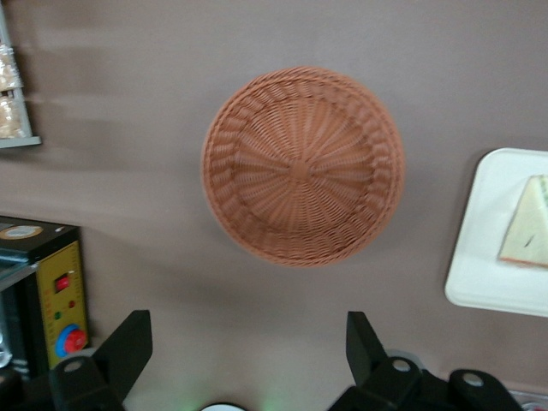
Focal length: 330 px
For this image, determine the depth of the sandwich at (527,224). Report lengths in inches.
20.3 inches.
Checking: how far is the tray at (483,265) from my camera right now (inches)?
21.3 inches.
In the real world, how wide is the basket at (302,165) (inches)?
11.4 inches.
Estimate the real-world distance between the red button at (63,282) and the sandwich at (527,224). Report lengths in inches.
30.5 inches.
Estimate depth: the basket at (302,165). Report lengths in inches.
20.3 inches.
